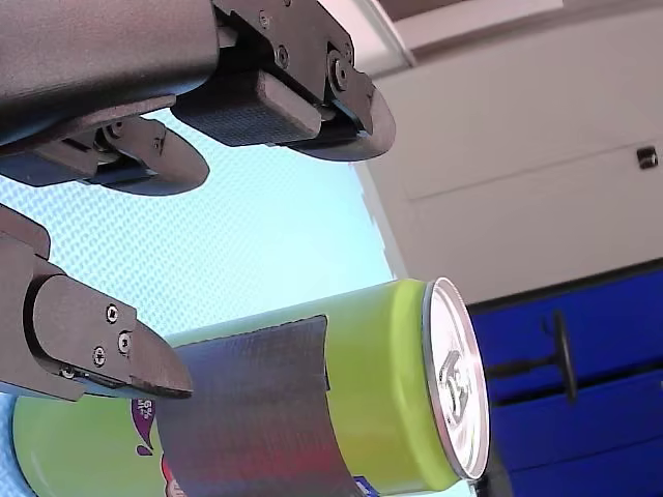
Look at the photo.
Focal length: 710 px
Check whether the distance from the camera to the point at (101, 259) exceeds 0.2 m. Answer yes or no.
Yes.
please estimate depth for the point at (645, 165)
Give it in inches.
83.6 in, roughly.
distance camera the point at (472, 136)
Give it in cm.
It's 233.6 cm away.
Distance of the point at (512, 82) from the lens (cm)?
Roughly 220.8 cm.
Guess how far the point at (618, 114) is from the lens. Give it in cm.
The depth is 209.7 cm.
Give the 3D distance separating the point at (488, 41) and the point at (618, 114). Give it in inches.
I get 20.9 in.
